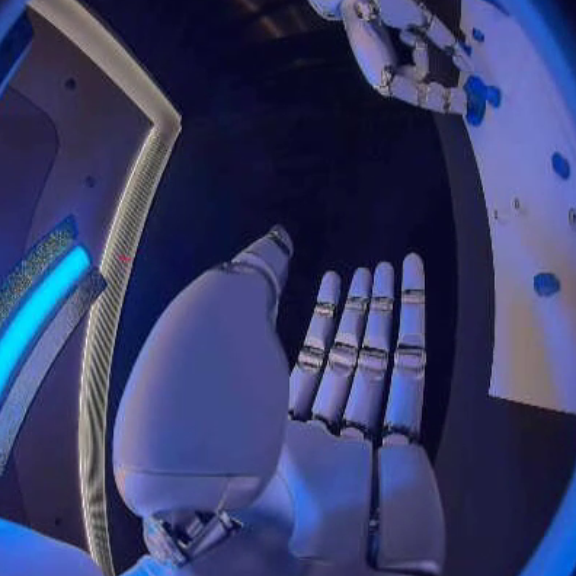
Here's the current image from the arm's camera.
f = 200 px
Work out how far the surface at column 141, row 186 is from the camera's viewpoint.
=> About 1145 millimetres.
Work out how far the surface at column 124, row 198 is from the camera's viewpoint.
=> About 1054 millimetres.
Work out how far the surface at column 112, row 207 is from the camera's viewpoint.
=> About 1002 millimetres.
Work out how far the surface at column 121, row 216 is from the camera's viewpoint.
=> About 1040 millimetres.
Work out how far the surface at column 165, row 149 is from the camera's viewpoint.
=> About 1272 millimetres.
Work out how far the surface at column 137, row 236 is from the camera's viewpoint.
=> About 1112 millimetres.
